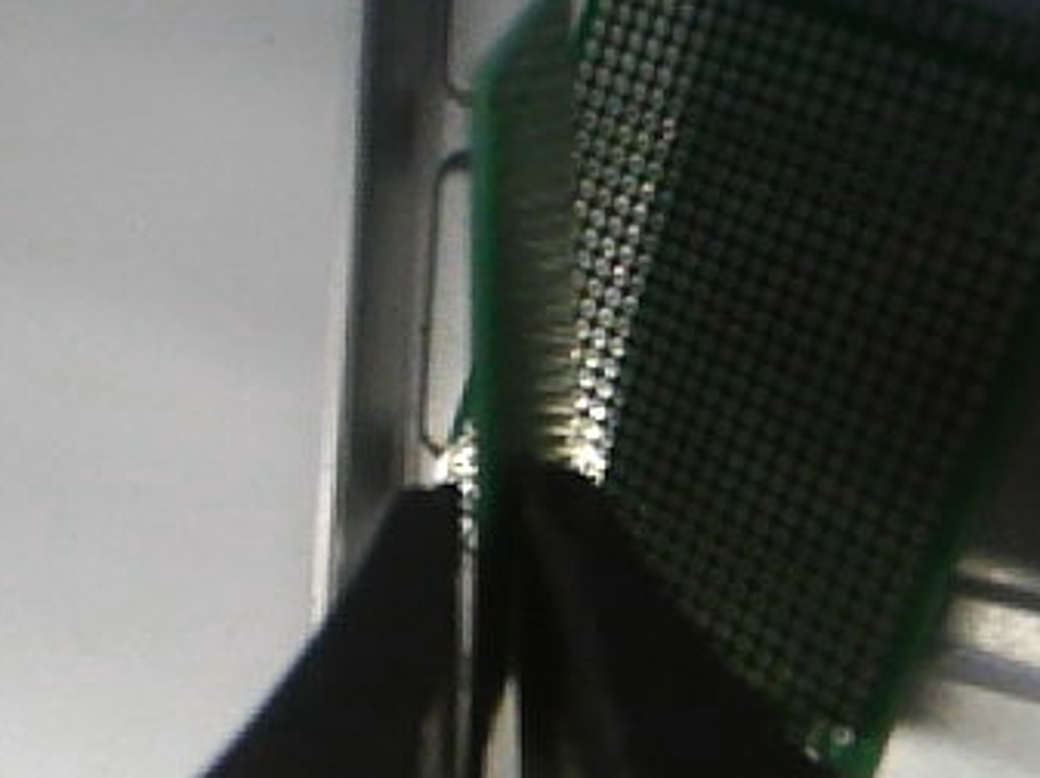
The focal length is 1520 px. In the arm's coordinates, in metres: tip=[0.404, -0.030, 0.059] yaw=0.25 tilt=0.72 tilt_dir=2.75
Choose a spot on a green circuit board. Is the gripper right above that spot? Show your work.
Green circuit board: at (532, 310)
Where the gripper would land: (781, 500)
Error right in the picture: about -0.001 m
Error up in the picture: about 0.021 m
Picture right, in the arm's axes = (cos(yaw), sin(yaw)) = (cos(0.25), sin(0.25)) = (0.969, 0.247)
Picture up, in the arm's axes = (-sin(yaw), cos(yaw)) = (-0.247, 0.969)
Move = error right * picture right + error up * picture up = -0.001 * (0.969, 0.247) + 0.021 * (-0.247, 0.969) = (-0.006, 0.020) m
New position = tip + move = (0.404, -0.030) + (-0.006, 0.020) = (0.398, -0.010) m
Length of the move = sqrt((-0.006)^2 + 0.020^2) = 0.021 m
Lined up (within 0.02 m)? 0.021 >= 0.02, so no
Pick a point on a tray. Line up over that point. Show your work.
Tray: at (402, 91)
Where the gripper would land: (781, 500)
Error right in the picture: about -0.047 m
Error up in the picture: about 0.046 m
Picture right, in the arm's axes = (cos(yaw), sin(yaw)) = (cos(0.25), sin(0.25)) = (0.969, 0.247)
Picture up, in the arm's axes = (-sin(yaw), cos(yaw)) = (-0.247, 0.969)
Move = error right * picture right + error up * picture up = -0.047 * (0.969, 0.247) + 0.046 * (-0.247, 0.969) = (-0.057, 0.033) m
New position = tip + move = (0.404, -0.030) + (-0.057, 0.033) = (0.347, 0.003) m
Length of the move = sqrt((-0.057)^2 + 0.033^2) = 0.066 m
Already lined up (within 0.02 m)? 0.066 >= 0.02, so no
